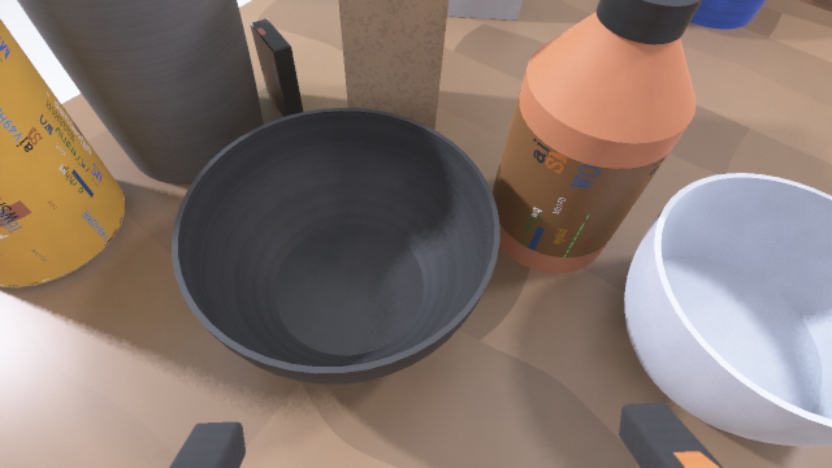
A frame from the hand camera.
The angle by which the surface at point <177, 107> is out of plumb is 2 degrees.
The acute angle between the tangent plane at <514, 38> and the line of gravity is 90 degrees.
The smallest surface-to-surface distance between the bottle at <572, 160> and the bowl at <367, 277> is 18 mm.
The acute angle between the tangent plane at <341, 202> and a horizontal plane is 53 degrees.
